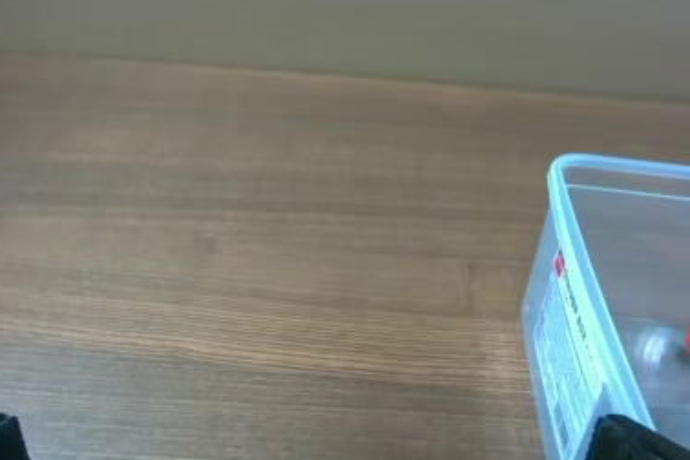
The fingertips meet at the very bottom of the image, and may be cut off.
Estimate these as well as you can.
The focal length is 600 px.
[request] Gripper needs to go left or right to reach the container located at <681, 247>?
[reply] Right.
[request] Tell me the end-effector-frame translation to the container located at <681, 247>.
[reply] Right: 19.4 centimetres, down: 7.0 centimetres and forward: 20.3 centimetres.
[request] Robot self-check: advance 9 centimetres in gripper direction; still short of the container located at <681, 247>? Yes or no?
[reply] Yes.
